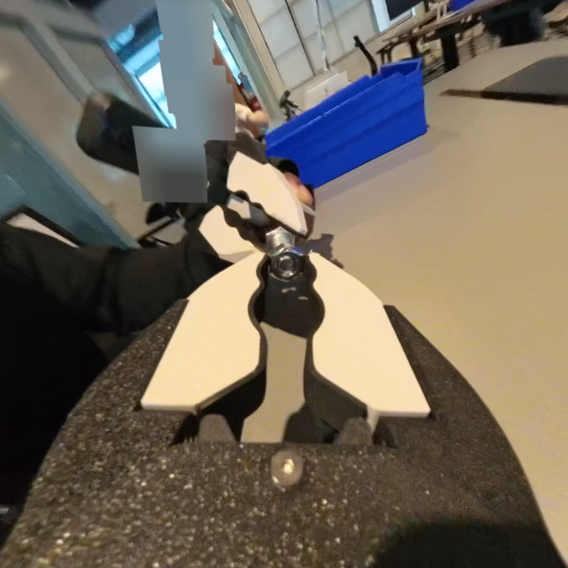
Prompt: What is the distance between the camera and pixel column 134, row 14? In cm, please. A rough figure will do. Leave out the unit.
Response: 322

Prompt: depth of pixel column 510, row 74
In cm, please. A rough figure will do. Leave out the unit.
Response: 45

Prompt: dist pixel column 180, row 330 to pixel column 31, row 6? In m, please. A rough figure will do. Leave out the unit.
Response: 4.03

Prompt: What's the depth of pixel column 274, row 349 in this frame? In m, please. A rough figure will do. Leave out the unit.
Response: 0.25

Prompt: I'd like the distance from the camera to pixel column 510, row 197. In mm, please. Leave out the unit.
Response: 239

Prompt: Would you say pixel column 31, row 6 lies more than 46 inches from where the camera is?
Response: yes

